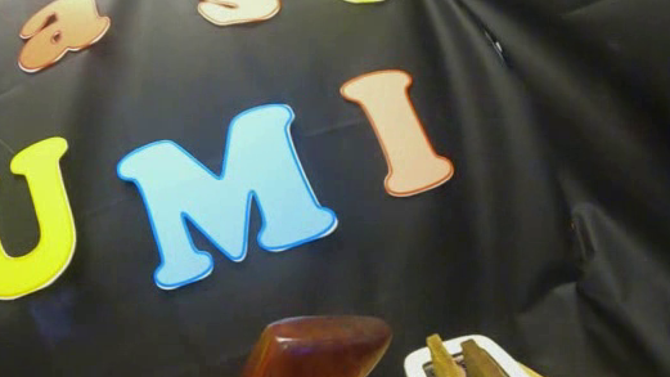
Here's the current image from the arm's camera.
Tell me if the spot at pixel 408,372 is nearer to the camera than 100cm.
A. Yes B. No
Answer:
A.
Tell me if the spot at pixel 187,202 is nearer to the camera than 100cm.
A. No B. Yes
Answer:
B.
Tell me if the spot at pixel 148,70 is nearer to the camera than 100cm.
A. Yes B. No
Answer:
A.
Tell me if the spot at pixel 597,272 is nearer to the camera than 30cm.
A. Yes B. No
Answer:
B.
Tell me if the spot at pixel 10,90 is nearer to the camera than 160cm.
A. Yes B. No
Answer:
A.
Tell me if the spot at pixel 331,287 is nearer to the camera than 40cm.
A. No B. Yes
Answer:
A.
